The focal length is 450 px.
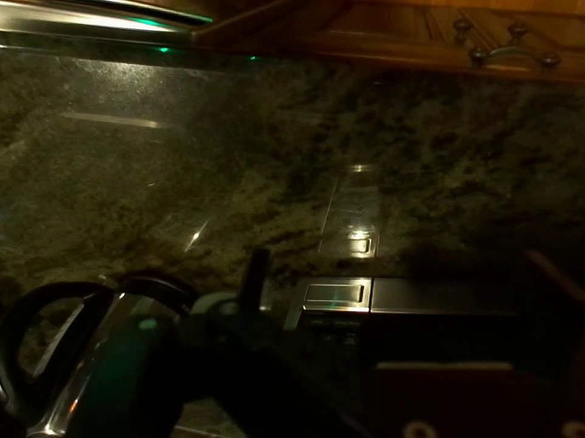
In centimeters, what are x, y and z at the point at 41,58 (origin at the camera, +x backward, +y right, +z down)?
(-47.7, -26.3, -16.8)

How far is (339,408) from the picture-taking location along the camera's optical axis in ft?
0.25

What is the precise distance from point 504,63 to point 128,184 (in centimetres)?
44.1

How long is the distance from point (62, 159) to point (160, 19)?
200 millimetres

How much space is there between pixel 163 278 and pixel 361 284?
0.27 meters

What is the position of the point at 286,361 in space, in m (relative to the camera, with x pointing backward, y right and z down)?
(-0.089, -0.001, 0.028)

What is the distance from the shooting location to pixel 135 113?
48.9 cm

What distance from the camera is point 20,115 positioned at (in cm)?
51.7

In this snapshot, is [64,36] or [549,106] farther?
[64,36]

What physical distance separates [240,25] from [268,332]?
0.58m

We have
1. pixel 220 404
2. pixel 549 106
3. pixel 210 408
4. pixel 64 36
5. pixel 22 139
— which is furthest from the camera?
pixel 210 408

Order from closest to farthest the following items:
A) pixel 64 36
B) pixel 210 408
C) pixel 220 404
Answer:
pixel 220 404 < pixel 64 36 < pixel 210 408

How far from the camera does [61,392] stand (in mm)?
484

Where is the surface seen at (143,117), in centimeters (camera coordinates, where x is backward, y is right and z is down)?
(-48.9, -16.1, -11.0)

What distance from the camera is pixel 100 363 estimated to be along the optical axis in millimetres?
97

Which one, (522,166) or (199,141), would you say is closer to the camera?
(522,166)

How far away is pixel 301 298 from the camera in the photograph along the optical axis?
516mm

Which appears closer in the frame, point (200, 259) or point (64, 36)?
point (64, 36)

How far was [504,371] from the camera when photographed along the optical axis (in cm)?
9.5

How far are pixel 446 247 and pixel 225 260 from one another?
27.1 centimetres

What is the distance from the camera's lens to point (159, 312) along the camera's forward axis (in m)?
0.57

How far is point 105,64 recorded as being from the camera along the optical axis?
46.7cm

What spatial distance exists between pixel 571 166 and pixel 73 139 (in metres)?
0.53
